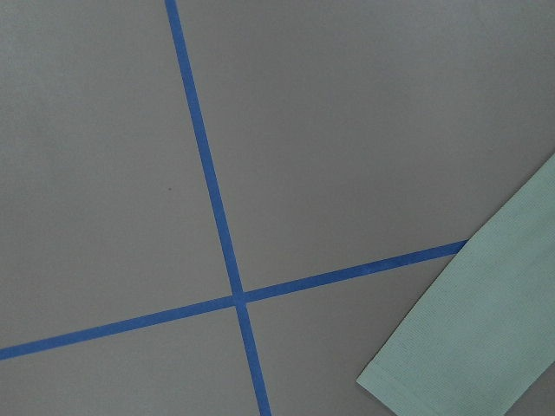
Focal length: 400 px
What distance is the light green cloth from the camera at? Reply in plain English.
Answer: I'd estimate 36.3 centimeters.
